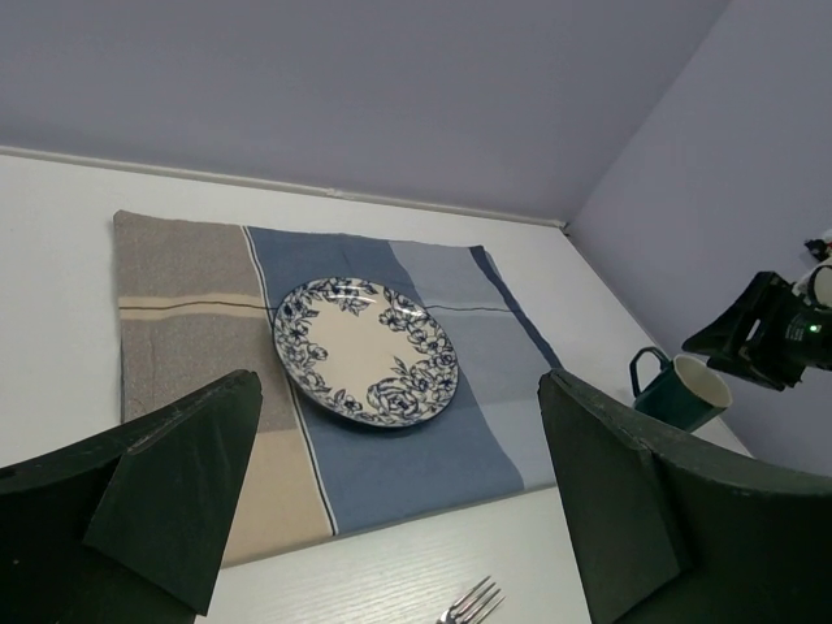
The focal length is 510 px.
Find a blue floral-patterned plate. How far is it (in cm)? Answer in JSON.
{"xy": [359, 347], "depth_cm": 57.5}
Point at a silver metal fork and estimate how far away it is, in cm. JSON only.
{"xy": [475, 605], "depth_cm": 42.7}
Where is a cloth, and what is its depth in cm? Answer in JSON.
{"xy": [200, 285], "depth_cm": 54.3}
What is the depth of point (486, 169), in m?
0.91
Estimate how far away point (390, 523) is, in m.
0.45
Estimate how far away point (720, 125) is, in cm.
84.4
